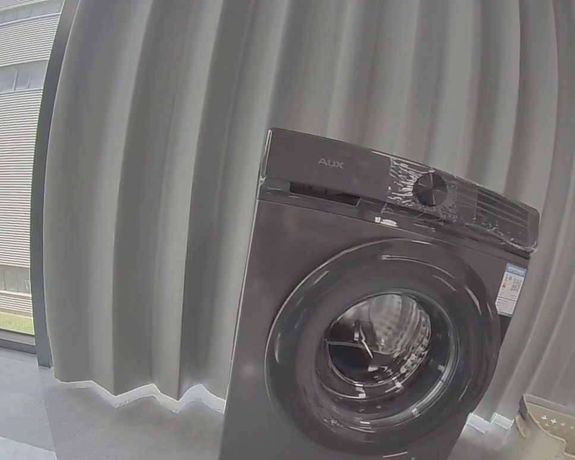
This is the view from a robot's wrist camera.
Measured from the camera, the closer of pixel (194,446) and pixel (14,114) is pixel (194,446).
The direct distance between pixel (339,87) and pixel (14,114) works out to 1235 mm.
Pixel (390,101) lies at roughly 1001 mm from the camera.
The distance from the camera to pixel (6,223) comes out to 1018 mm.
Depth-wise, pixel (339,87) exceeds pixel (249,312) by 416 mm.
In camera coordinates, pixel (172,313) has a depth of 899 mm.
